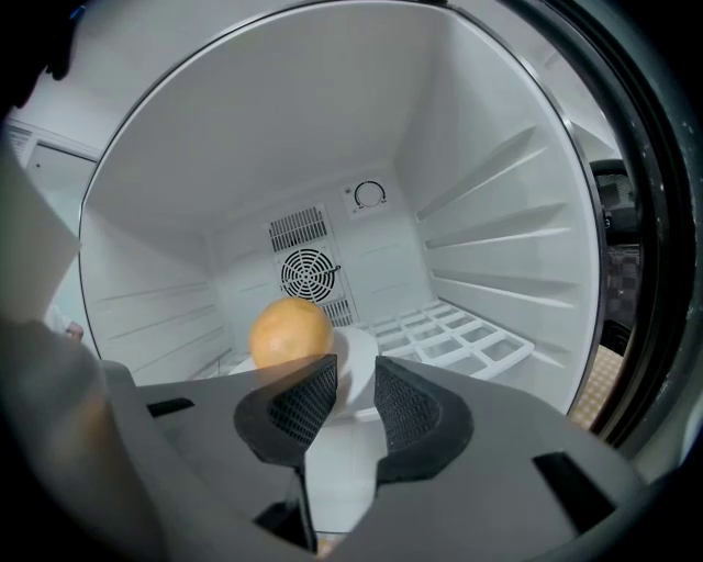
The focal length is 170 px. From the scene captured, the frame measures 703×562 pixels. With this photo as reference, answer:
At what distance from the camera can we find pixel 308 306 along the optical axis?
0.129 m

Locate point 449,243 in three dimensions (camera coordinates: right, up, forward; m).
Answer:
(0.104, 0.036, 0.162)

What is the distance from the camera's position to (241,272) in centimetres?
25.0

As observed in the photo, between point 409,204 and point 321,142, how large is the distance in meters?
0.145

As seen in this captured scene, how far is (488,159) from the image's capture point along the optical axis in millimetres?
77

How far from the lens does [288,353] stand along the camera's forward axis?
0.108m

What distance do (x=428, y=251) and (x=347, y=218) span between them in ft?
0.414

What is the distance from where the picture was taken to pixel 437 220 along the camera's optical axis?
0.561ft

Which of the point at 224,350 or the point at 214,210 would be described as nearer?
the point at 214,210

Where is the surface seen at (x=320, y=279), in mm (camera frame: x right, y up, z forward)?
(-49, -4, 245)

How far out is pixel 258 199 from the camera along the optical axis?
0.722 ft

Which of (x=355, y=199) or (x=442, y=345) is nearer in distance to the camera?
(x=442, y=345)

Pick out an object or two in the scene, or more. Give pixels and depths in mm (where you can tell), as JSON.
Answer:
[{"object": "white grid shelf", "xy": [460, 335], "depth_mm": 129}, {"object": "round orange food", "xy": [289, 333], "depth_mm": 113}, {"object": "white plate", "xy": [354, 358]}, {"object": "fan grille", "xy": [305, 271], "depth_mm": 245}]

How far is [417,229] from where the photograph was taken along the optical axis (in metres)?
0.226

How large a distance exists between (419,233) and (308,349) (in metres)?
0.207

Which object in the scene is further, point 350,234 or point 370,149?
point 350,234

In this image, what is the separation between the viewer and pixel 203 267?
241mm

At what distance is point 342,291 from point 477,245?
18.2 cm
